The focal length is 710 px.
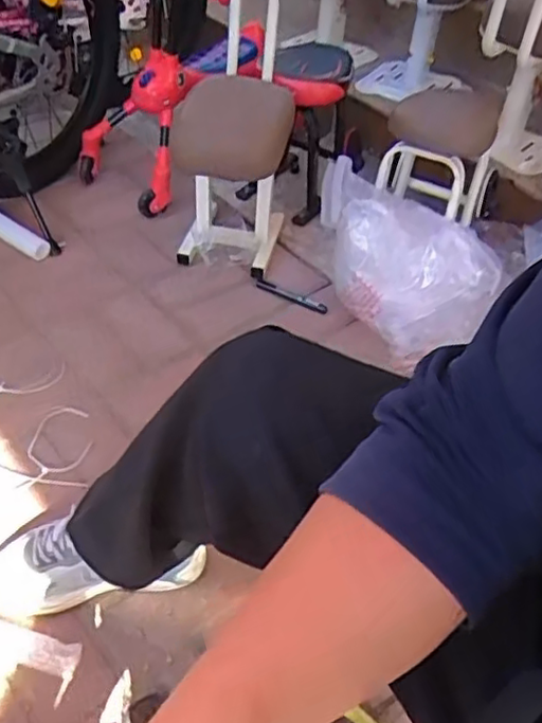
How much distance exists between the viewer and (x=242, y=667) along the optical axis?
1.131 feet

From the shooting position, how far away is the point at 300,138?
1.488 metres

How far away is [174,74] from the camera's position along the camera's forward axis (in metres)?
1.382

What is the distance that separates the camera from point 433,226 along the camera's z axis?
1.209 meters

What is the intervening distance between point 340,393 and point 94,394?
657mm

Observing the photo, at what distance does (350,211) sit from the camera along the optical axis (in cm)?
117.1

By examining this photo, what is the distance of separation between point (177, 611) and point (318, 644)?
0.554 meters

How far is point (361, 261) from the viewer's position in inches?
46.98

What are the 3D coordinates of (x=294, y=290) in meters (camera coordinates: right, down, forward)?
(0.042, -0.128, 1.281)

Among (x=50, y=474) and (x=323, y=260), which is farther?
(x=323, y=260)

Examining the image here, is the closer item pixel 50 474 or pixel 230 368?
pixel 230 368

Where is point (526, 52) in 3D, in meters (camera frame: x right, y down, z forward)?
(0.421, -0.510, 1.201)

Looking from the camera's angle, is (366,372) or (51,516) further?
(51,516)

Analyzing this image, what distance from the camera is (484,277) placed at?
1190 millimetres

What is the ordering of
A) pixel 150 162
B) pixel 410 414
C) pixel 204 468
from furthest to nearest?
1. pixel 150 162
2. pixel 204 468
3. pixel 410 414

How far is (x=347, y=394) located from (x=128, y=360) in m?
0.705

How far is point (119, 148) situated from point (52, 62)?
0.288 meters

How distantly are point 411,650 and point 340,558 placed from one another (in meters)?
0.062

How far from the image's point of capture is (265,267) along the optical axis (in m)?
1.312

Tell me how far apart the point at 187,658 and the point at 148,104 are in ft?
3.390

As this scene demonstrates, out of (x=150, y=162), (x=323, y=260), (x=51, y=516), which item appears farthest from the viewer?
(x=150, y=162)

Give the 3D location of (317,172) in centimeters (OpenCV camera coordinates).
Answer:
(9.2, -38.3, 144.0)

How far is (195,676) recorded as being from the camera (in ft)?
1.125
